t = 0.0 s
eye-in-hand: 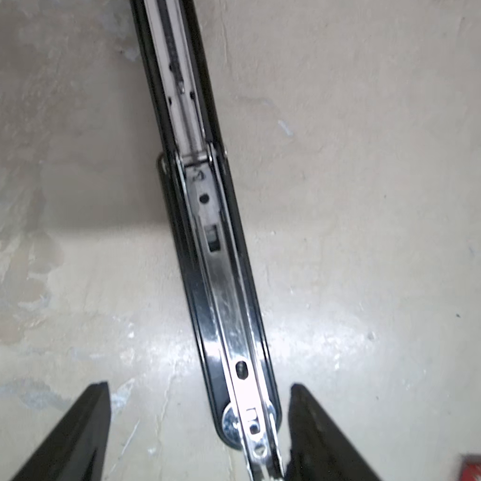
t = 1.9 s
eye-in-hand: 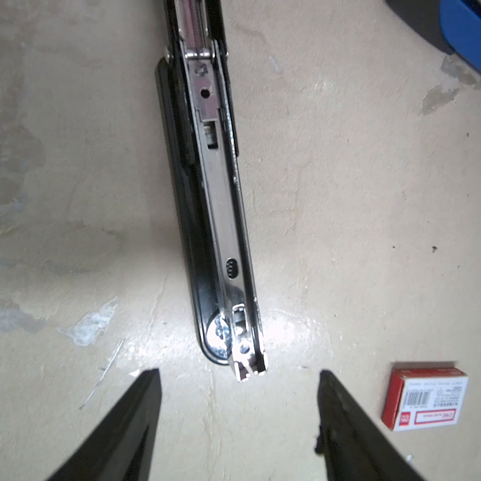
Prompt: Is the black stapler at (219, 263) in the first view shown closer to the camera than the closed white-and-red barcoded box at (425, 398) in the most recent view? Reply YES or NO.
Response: YES

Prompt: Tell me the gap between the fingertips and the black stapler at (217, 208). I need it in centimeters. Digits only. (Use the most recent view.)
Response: 6.7

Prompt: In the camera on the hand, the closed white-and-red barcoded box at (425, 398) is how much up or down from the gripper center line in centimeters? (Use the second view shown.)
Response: down 10.7

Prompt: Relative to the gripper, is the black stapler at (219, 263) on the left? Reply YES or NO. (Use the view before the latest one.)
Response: NO

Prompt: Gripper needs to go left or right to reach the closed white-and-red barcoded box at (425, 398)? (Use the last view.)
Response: right

